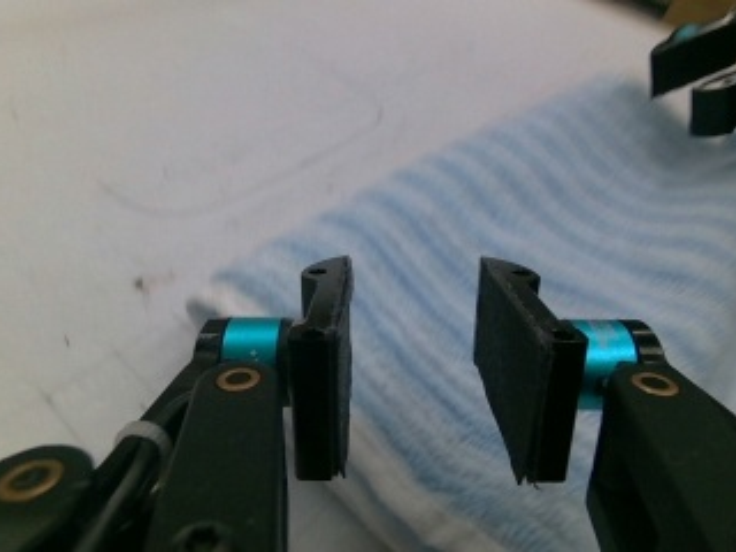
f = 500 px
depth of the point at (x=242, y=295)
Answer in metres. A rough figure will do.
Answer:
0.15 m
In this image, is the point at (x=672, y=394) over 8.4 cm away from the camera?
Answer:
no
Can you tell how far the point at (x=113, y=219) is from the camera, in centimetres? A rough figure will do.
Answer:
18 cm
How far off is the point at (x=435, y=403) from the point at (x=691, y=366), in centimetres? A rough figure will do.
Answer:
10 cm
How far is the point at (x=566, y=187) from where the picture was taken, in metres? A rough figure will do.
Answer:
0.23 m
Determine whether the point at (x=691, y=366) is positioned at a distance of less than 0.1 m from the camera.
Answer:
no
